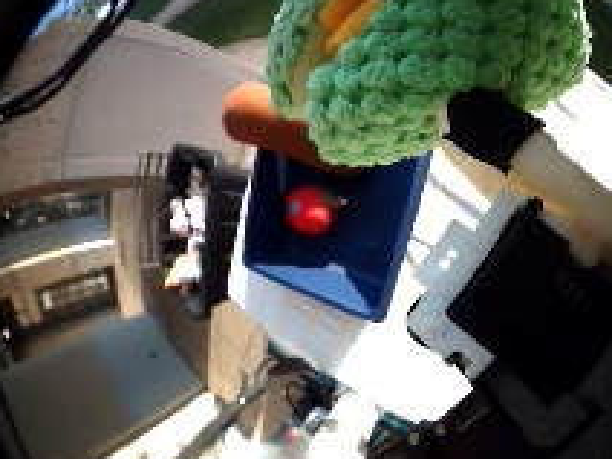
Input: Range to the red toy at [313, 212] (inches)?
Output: 12.2
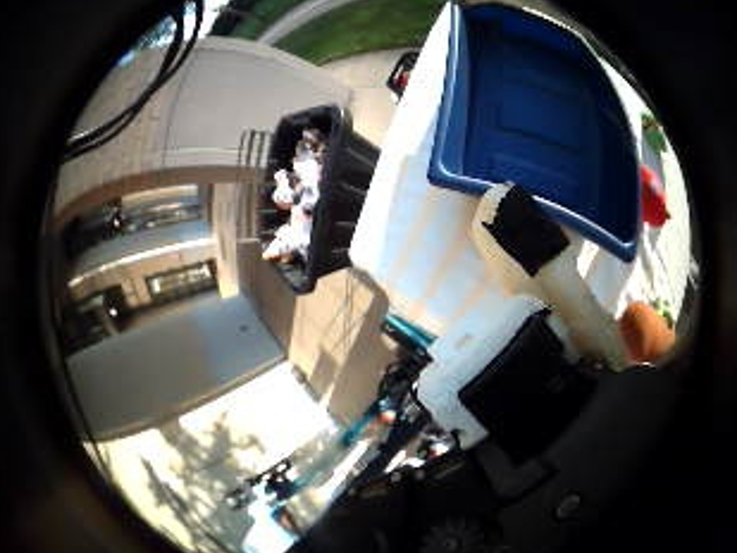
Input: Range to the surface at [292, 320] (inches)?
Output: 94.1
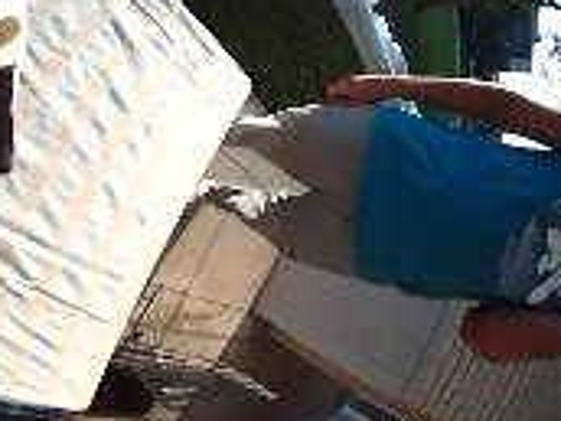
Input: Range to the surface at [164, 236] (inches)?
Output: 14.5
